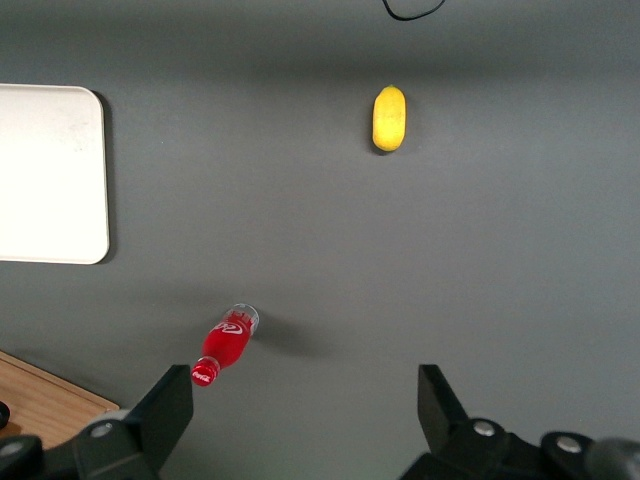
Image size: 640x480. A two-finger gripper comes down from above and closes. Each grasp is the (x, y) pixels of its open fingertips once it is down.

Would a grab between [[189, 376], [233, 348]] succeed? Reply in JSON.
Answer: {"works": true}

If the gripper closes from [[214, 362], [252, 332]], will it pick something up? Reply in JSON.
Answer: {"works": false, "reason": "finger_hits_object"}

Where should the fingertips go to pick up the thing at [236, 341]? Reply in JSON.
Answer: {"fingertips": [[186, 357], [236, 369]]}

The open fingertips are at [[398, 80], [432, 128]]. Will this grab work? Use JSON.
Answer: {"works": false, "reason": "slips"}

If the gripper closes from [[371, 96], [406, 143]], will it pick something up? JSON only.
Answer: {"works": true}

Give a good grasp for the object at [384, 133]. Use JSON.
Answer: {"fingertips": [[365, 120], [408, 120]]}

